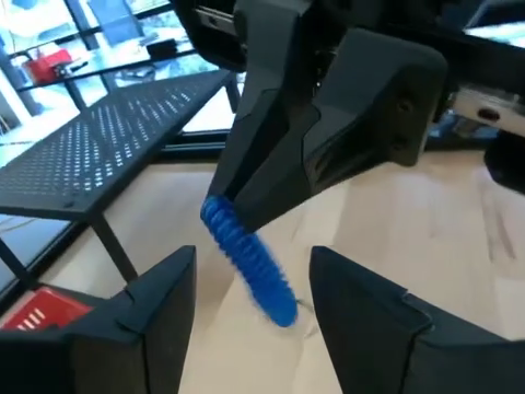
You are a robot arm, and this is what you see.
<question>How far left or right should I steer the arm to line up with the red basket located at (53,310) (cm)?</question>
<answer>left by 19.1 centimetres</answer>
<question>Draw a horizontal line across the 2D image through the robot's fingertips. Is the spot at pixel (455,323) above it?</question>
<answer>no</answer>
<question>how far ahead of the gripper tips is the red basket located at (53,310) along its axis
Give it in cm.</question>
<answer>22.0 centimetres</answer>
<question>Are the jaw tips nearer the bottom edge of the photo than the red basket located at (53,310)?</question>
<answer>no</answer>
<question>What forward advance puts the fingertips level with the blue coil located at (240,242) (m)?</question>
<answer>0.007 metres</answer>
